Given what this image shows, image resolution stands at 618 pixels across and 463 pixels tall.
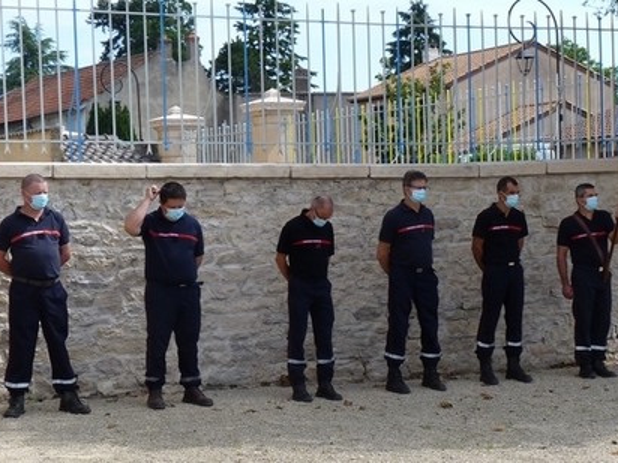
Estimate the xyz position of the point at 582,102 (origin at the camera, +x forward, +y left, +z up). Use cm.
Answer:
(1191, -255, 120)

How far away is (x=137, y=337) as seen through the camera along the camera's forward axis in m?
9.81

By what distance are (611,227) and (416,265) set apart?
2.00m

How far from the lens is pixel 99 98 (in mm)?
9868

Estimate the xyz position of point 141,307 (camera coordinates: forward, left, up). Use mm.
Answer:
(9812, 1294, -592)

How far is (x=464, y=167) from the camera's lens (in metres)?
11.0

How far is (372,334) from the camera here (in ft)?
35.1

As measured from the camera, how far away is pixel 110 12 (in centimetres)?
966

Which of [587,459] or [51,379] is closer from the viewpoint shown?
[587,459]

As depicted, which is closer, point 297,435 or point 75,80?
point 297,435

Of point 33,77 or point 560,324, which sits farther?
point 560,324

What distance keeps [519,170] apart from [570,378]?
1.89 m

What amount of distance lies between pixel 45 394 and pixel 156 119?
8.05ft

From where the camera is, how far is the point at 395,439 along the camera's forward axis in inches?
315

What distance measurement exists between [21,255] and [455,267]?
13.1ft

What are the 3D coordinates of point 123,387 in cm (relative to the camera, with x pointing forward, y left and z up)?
(979, 143, -120)

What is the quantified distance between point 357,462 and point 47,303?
104 inches

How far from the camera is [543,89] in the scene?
11.7m

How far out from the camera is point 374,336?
10708 mm

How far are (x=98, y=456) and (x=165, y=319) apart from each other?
72.5 inches

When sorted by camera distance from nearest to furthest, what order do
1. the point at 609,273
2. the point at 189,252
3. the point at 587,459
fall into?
the point at 587,459 → the point at 189,252 → the point at 609,273

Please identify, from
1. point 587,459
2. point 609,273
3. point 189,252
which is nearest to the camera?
point 587,459

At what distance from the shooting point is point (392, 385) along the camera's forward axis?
10.1 metres
